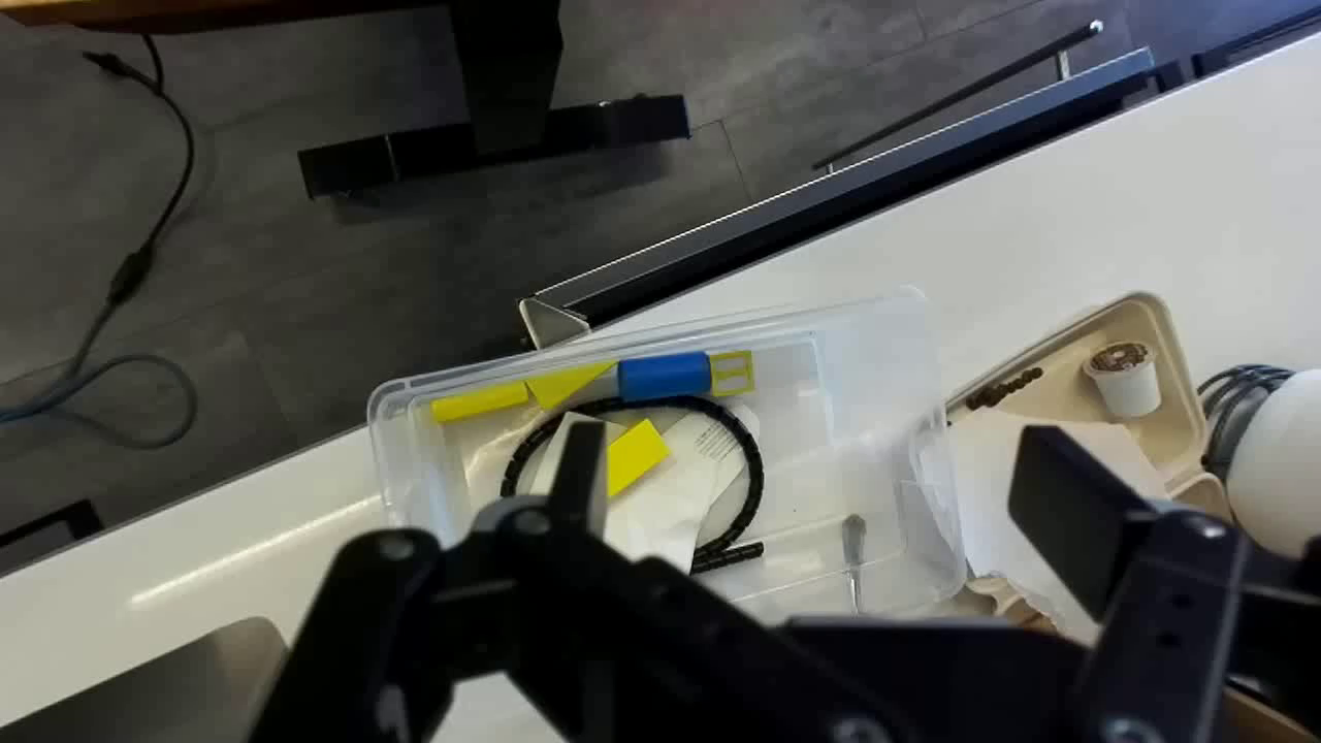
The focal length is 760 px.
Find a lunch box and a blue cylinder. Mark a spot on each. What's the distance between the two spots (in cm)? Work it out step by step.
Lunch box: pixel (863, 455), depth ≈ 58.4 cm
Blue cylinder: pixel (666, 377), depth ≈ 51.8 cm
Gap in the image plane ≈ 16.4 cm
Depth gap = 58.4 - 51.8 = 6.6 cm
Distance = √(gap in the image plane² + depth gap²) = √(16.4² + 6.6²) = 17.7 cm
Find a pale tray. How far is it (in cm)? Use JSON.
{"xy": [1064, 356], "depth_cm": 60.3}
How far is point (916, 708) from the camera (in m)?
0.083
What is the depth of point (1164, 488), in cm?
59.3
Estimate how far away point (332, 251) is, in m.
1.307
